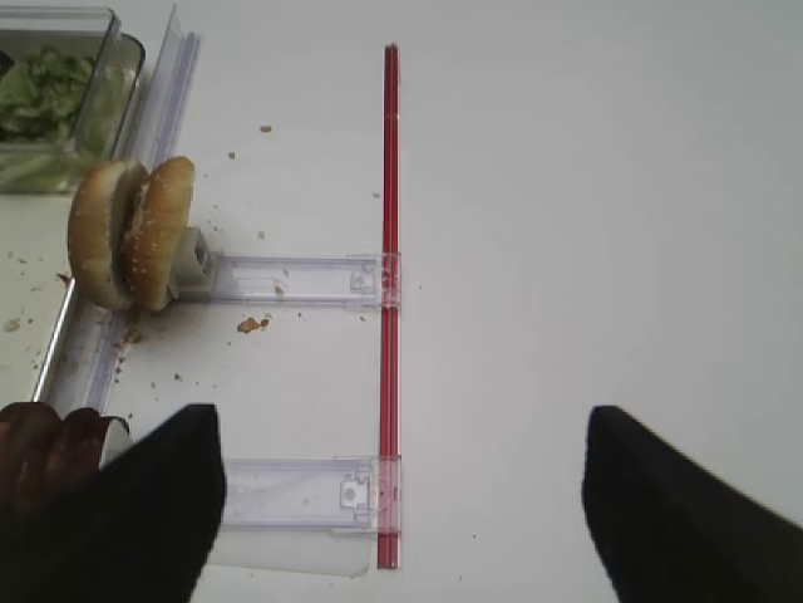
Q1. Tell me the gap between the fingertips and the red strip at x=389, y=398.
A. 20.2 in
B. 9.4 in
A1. B. 9.4 in

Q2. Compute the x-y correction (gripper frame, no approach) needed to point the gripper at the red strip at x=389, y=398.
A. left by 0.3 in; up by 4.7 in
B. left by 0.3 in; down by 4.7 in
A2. B. left by 0.3 in; down by 4.7 in

